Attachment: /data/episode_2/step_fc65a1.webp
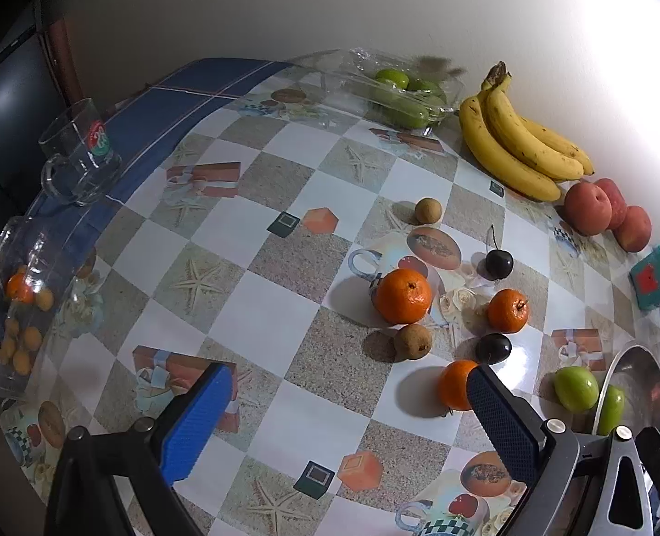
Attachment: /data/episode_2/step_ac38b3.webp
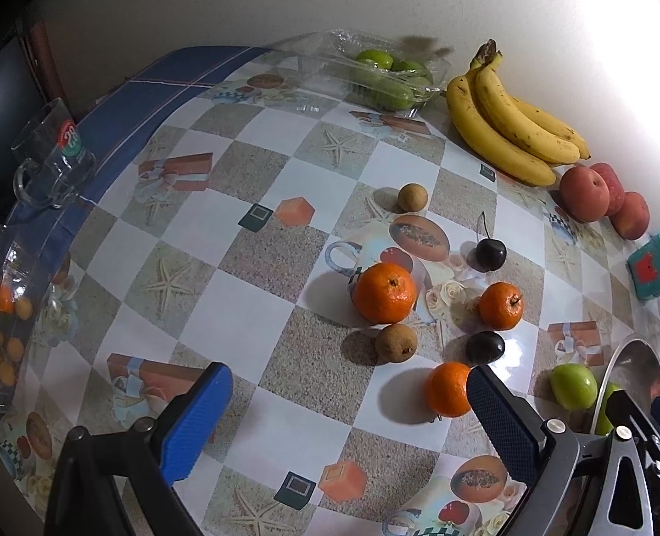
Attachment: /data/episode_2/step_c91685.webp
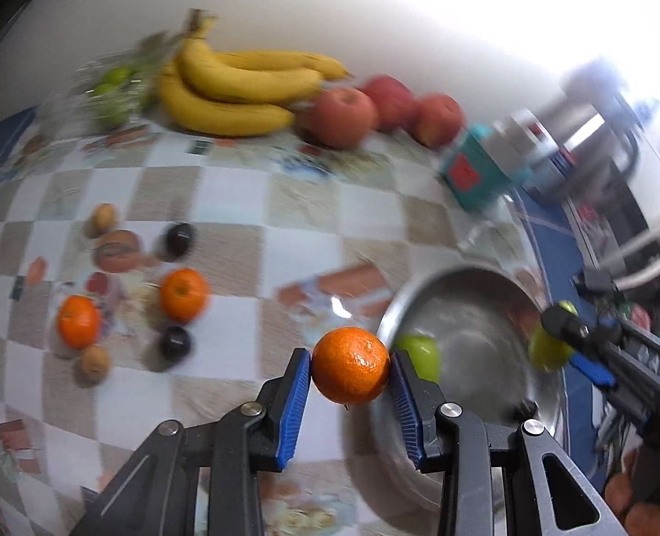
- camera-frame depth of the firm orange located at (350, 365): 10.5 cm
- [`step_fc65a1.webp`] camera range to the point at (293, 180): 26.7 cm
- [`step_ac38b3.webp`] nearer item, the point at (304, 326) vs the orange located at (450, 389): The orange located at (450, 389)
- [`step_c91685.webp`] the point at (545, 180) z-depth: 36.3 cm
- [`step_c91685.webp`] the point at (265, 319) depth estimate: 20.4 cm
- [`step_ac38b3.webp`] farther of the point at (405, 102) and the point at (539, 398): The point at (405, 102)
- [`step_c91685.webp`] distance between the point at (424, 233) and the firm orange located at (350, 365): 20.9 cm
